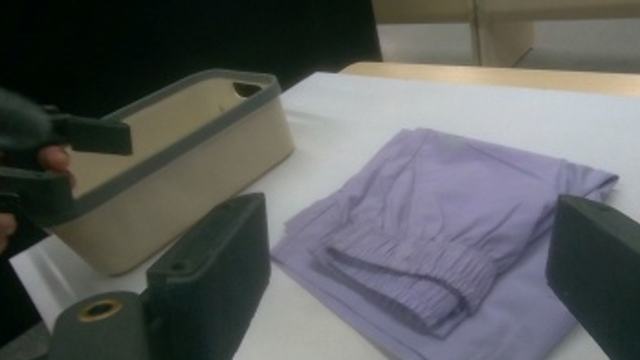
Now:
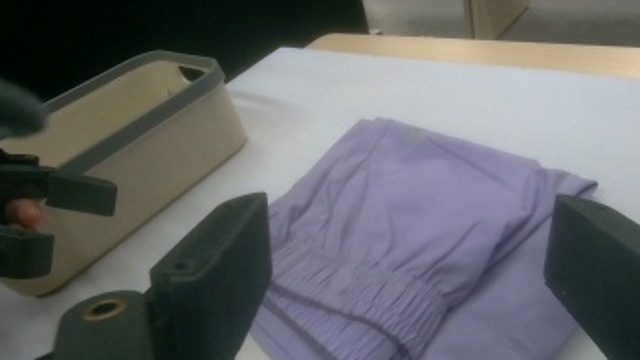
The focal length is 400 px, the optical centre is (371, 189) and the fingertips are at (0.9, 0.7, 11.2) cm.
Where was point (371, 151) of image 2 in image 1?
[414, 154]
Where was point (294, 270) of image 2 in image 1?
[360, 245]
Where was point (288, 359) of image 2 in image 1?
[358, 317]
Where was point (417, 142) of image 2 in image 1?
[456, 146]
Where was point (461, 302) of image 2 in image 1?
[508, 268]
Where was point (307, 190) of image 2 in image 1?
[361, 184]
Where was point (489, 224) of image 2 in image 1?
[529, 205]
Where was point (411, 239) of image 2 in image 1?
[461, 219]
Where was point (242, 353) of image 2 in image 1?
[314, 315]
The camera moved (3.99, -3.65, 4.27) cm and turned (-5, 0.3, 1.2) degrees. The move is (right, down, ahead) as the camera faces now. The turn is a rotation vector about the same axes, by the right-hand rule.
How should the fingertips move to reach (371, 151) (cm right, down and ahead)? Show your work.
In image 1: (414, 154)
Lens distortion: small
Without the rotation = (414, 154) rotated by (5, -0.3, -1.2) degrees = (411, 118)
Shift in x = 411 - 371 = 40 px
Pixels from centre = 411 - 371 = 40 px
Depth = (focal length * move right - pixels from centre * move ahead) / shift = (400 * 3.99 - 40 * 4.27) / 40 = (1596 - 170.8) / 40 = 1425.2 / 40 = 35.6 cm
Right of the camera = (x - centre x) * depth / focal length = (371 - 371) * 35.6 / 400 = 0.0 cm
Down from the camera = (y - centre y) * depth / focal length = (151 - 189) * 35.6 / 400 = -3.4 cm
Offset = (right, down, depth) - fingertips = (0.0, -3.4, 35.6) - (0.9, 0.7, 11.2) = (-0.9, -4.1, 24.4) cm
Would closing now pinch that exact spot? no
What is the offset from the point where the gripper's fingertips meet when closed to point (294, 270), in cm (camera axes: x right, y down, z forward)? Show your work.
In image 1: (360, 245)
Lens distortion: small
Without the rotation = (360, 245) rotated by (5, -0.3, -1.2) degrees = (359, 210)
Shift in x = 359 - 294 = 65 px
Pixels from centre = 359 - 371 = -12 px
Depth = (focal length * move right - pixels from centre * move ahead) / shift = (400 * 3.99 - (-12) * 4.27) / 65 = (1596 - (-51.24)) / 65 = 1647.24 / 65 = 25.3 cm
Right of the camera = (x - centre x) * depth / focal length = (294 - 371) * 25.3 / 400 = -4.9 cm
Down from the camera = (y - centre y) * depth / focal length = (270 - 189) * 25.3 / 400 = 5.1 cm
Offset = (right, down, depth) - fingertips = (-4.9, 5.1, 25.3) - (0.9, 0.7, 11.2) = (-5.8, 4.4, 14.1) cm
Would closing now pinch that exact spot? no
